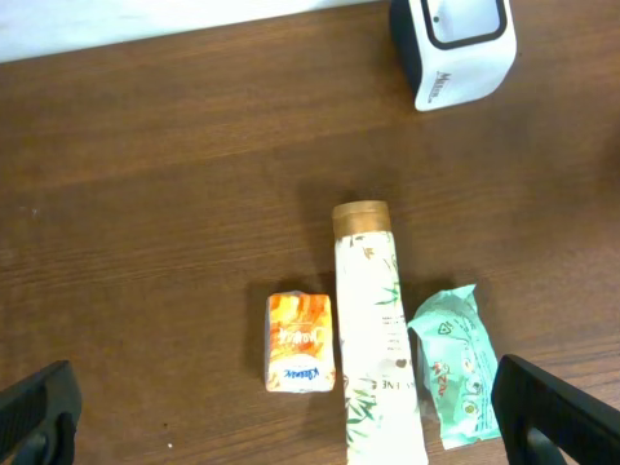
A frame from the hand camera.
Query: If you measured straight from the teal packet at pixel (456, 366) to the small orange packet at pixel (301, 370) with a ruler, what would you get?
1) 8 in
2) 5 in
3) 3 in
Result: 2)
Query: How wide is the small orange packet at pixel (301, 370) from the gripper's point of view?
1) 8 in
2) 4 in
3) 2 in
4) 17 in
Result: 3)
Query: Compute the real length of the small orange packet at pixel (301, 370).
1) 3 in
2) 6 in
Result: 1)
